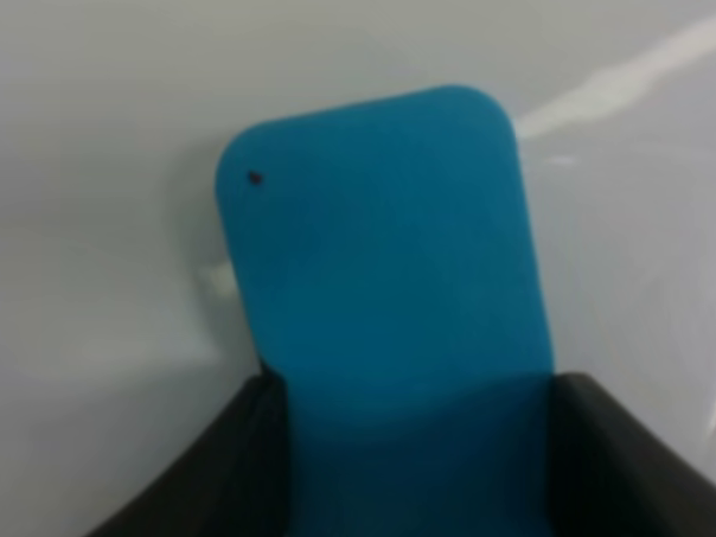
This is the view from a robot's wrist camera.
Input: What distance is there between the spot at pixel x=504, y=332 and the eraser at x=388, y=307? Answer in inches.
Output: 0.8 inches.
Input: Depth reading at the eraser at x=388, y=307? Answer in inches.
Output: 4.7 inches.
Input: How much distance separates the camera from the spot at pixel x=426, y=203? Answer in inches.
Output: 4.7 inches.
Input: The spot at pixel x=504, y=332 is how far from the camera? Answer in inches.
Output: 4.7 inches.
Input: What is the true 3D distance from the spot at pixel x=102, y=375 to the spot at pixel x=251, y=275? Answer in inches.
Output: 1.7 inches.
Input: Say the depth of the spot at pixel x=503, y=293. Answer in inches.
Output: 4.7 inches.
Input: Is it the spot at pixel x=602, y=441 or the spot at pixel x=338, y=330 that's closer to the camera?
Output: The spot at pixel x=602, y=441.
